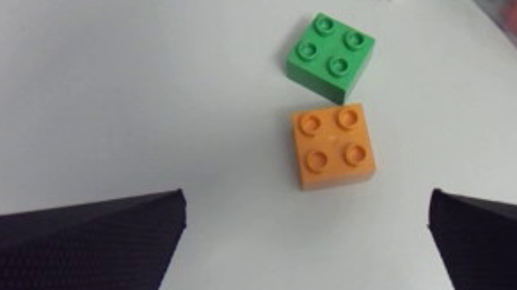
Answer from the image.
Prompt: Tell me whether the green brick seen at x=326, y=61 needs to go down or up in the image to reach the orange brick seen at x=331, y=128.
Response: down

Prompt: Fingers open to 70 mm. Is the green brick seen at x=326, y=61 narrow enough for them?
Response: yes

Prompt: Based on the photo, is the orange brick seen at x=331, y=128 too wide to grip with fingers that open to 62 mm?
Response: no

